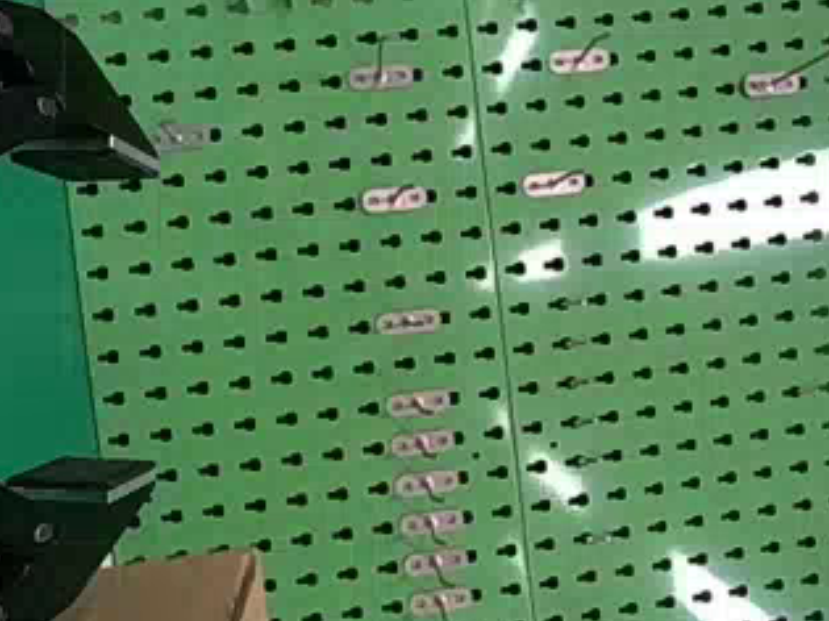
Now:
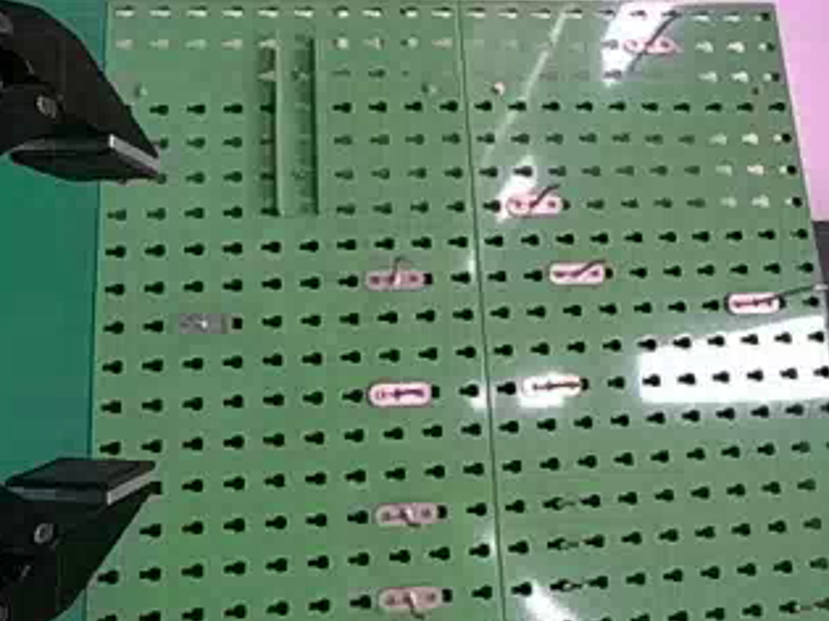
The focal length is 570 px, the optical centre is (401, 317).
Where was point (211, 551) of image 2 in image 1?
[216, 367]
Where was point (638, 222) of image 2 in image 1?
[647, 0]
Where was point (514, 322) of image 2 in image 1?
[512, 117]
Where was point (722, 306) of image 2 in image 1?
[737, 89]
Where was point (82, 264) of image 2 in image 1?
hidden
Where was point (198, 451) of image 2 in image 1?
[190, 270]
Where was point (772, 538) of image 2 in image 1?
[778, 326]
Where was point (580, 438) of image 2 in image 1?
[584, 236]
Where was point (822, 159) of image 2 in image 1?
out of view
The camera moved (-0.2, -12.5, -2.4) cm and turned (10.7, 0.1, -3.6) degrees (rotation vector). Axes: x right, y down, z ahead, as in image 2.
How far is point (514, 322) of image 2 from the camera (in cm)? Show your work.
In image 1: (512, 117)
Lens distortion: small
With the camera's turn undone = (512, 117) rotated by (-10.7, -0.1, 3.6) degrees = (515, 237)
Shift in y = 237 − 322 = -85 px
Pixels from centre = 237 − 317 = -80 px
Depth = (focal length × move down − pixels from centre × move ahead) / shift = (570 × (-12.5) − (-80) × (-2.4)) / (-85) = (-7125 − 192) / (-85) = -7317 / (-85) = 86.1 cm
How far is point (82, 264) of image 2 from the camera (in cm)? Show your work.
In image 1: hidden, so can't triangulate
Estimated depth ≈ 80.8 cm
